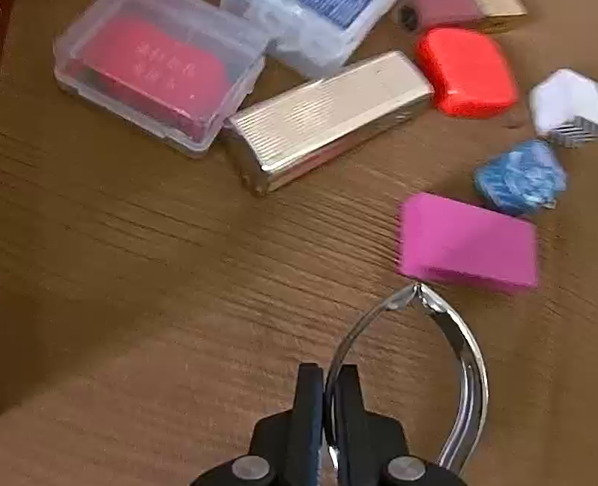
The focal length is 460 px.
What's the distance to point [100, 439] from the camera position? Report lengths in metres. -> 0.136 m.
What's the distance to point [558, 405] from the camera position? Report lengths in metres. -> 0.193 m.
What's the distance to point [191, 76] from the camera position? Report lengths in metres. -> 0.161 m.
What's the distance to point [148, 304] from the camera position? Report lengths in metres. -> 0.152 m.
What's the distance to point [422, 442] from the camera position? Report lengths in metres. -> 0.172 m.
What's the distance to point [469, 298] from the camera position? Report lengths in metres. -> 0.192 m.
